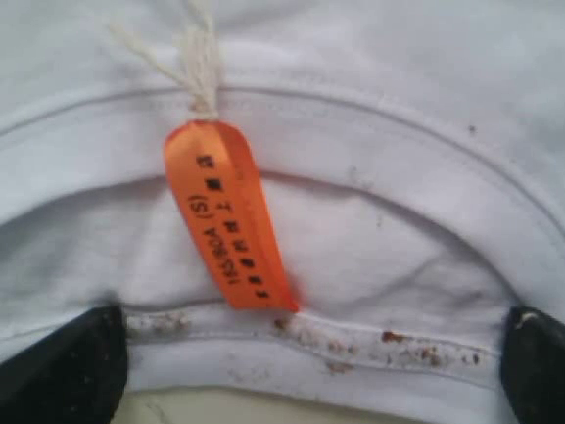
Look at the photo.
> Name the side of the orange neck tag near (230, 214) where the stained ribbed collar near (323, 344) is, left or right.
Right
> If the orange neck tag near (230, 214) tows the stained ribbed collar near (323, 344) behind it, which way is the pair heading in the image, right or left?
Left
